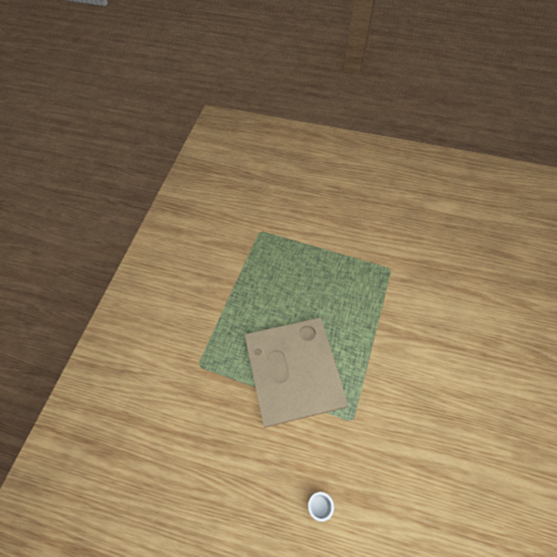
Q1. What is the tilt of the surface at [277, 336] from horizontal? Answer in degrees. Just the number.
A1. 0

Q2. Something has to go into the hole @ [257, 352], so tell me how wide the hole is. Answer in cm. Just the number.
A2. 1.3

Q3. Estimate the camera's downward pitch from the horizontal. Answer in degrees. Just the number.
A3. 61

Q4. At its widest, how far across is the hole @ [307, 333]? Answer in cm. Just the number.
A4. 3.1

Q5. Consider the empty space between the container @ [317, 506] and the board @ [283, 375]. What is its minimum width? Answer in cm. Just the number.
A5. 11.5

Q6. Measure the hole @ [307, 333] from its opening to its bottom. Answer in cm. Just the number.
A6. 1.0

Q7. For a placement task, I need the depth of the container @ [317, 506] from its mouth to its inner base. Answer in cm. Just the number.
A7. 4.1

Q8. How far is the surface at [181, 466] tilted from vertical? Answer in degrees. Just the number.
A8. 90

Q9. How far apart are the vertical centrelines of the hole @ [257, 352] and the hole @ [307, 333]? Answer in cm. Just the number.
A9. 9.9

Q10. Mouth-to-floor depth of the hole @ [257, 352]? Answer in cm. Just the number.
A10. 0.7

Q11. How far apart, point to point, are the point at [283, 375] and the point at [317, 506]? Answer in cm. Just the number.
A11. 20.9

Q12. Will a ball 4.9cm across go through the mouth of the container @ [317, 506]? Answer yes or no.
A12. no

